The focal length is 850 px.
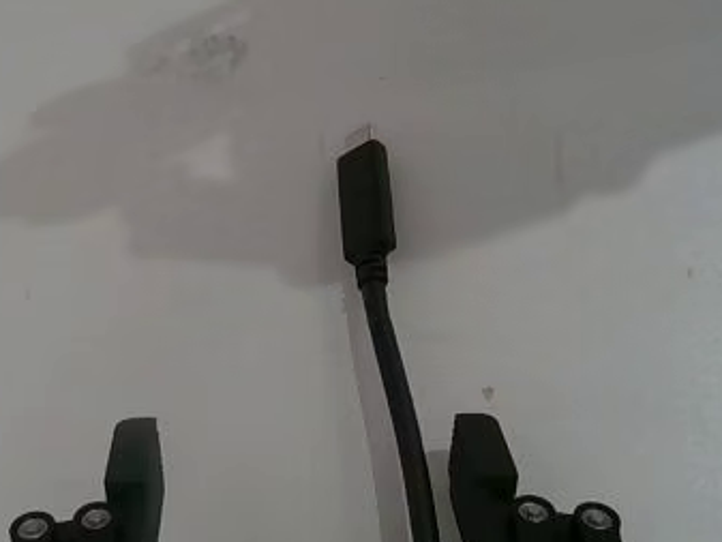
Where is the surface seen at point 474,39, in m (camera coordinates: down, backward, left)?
(-0.063, -0.245, -0.031)

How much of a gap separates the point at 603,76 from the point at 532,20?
0.089 ft

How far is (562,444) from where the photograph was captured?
0.18 metres

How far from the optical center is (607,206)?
0.701ft

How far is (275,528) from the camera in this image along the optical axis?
0.17 meters

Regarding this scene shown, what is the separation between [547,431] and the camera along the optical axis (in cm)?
18.1

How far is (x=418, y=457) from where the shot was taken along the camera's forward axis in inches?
6.82

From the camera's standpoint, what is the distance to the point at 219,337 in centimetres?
19.5

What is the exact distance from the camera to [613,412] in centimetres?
18.4

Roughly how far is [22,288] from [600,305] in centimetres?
13.8

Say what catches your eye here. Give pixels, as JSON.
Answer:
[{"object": "black cable", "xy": [365, 206]}]

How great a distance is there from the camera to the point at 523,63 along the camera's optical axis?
240 mm

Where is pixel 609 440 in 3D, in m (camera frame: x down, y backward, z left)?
(0.036, -0.180, -0.052)

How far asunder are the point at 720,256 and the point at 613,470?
61 millimetres
